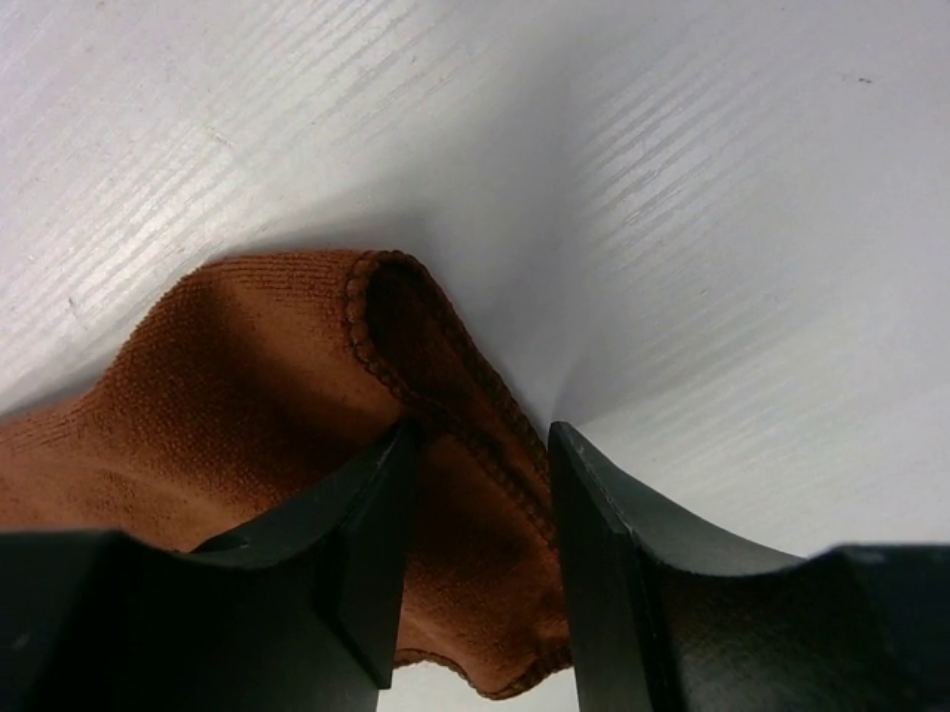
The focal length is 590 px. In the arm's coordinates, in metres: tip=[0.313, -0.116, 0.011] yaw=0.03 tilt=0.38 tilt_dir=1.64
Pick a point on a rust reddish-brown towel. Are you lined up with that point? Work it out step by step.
Rust reddish-brown towel: at (272, 364)
Going straight down, the gripper lands at: (481, 435)
Offset right in the picture ≈ -0.045 m
Offset up in the picture ≈ 0.026 m
Picture right, in the arm's axes = (cos(yaw), sin(yaw)) = (cos(0.03), sin(0.03)) = (1.000, 0.030)
Picture up, in the arm's axes = (-sin(yaw), cos(yaw)) = (-0.030, 1.000)
Move = offset right * picture right + offset up * picture up = -0.045 * (1.000, 0.030) + 0.026 * (-0.030, 1.000) = (-0.046, 0.025) m
Goal = tip + move = (0.313, -0.116) + (-0.046, 0.025) = (0.267, -0.091) m
Length of the move = sqrt((-0.046)^2 + 0.025^2) = 0.052 m
Lined up (within 0.02 m)? 0.052 >= 0.02, so no
